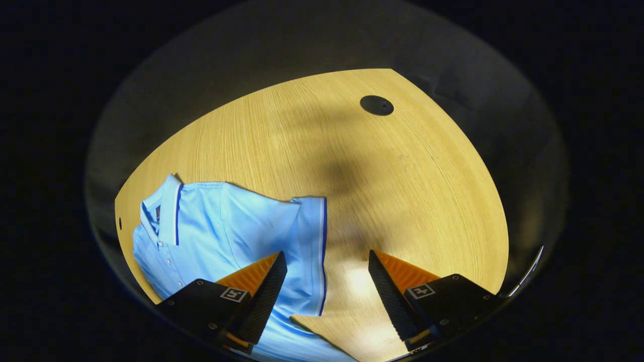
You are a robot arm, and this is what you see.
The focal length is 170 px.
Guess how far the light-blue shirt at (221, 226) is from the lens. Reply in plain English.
Close to 15.0 cm.
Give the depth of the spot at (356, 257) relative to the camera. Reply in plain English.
13.1 cm from the camera.
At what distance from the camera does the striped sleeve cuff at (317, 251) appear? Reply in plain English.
I'd say 13.6 cm.
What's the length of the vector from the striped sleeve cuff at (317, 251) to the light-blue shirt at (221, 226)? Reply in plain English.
It comes to 11.1 cm.
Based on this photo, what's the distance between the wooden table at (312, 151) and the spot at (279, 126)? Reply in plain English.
Approximately 6.7 cm.
